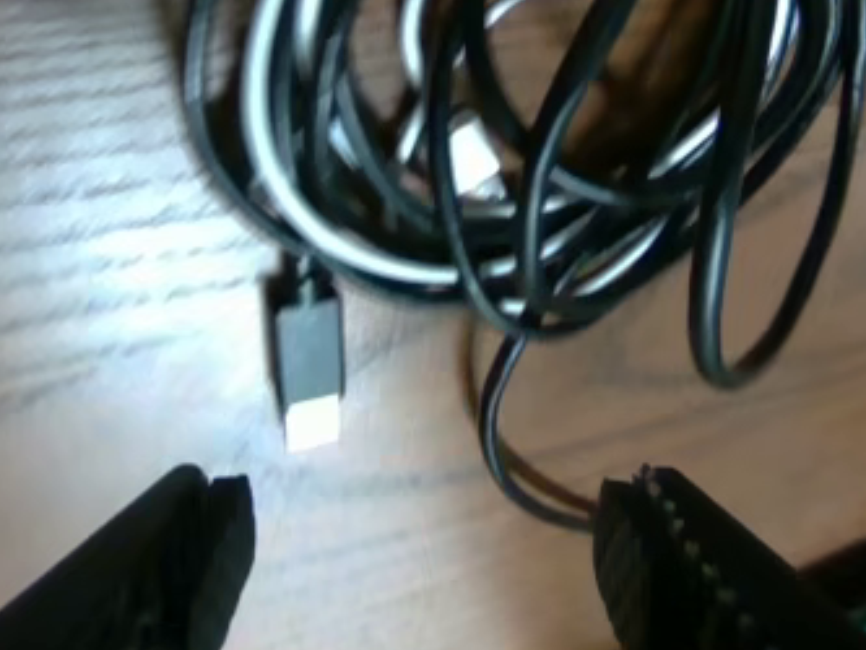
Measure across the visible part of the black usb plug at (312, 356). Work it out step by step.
Actual size ≈ 1.4 cm
Edge pixels: (274, 356), (341, 356)
Apparent size = 341 - 274 = 67 px
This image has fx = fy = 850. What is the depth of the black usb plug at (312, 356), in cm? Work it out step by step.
Distance = focal length × actual size / apparent size = 850 × 1.4 / 67 = 17.8 cm
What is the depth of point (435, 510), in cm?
22.6
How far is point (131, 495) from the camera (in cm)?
18.2
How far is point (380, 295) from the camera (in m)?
0.164
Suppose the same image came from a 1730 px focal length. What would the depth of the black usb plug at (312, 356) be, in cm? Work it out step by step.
Distance = focal length × actual size / apparent size = 1730 × 1.4 / 67 = 36.1 cm
